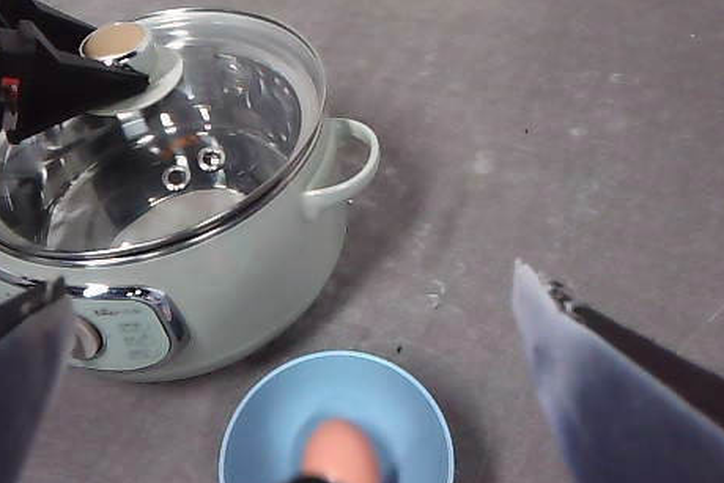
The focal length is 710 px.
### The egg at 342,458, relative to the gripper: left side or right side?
right

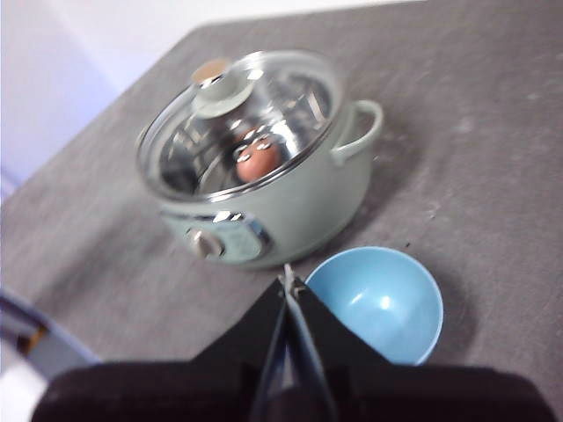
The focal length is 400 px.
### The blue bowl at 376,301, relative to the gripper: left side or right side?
right

